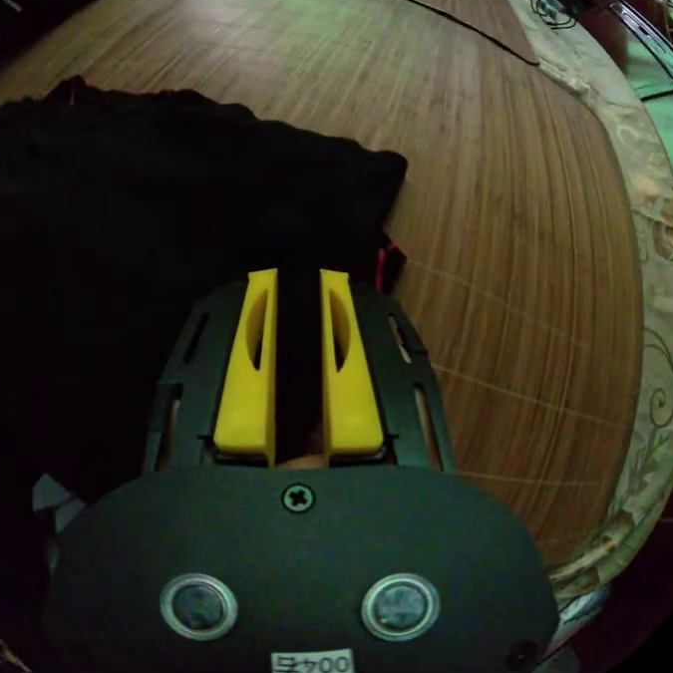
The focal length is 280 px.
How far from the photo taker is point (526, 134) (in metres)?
0.218

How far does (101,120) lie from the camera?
12.6 cm

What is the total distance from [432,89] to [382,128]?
0.098m

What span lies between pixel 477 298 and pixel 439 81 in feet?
0.765

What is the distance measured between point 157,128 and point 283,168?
0.105m

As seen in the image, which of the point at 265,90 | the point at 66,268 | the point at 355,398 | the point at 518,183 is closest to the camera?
the point at 355,398

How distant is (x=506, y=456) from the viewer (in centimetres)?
18.2

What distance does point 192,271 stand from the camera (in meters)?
0.140

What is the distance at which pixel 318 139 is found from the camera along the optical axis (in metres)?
0.162

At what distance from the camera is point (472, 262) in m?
0.185

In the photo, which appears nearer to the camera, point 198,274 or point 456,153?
point 198,274

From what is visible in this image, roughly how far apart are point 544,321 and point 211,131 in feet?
0.961

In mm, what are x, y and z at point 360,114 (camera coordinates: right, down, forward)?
(24, -177, 178)

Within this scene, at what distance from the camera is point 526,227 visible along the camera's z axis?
0.201 meters

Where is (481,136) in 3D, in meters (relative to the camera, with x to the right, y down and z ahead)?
(0.145, -0.181, 0.201)

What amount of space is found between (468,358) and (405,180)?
133mm

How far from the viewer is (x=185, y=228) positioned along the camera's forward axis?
0.449ft

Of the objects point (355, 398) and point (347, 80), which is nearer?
point (355, 398)

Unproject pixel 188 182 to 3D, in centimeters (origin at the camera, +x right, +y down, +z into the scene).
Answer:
(-9.0, -9.2, 13.6)

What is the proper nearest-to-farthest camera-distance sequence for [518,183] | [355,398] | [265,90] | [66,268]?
[355,398] < [66,268] < [265,90] < [518,183]

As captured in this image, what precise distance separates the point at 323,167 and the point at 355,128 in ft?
0.194

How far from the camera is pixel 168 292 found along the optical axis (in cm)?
13.5

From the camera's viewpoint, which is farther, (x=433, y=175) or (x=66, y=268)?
(x=433, y=175)
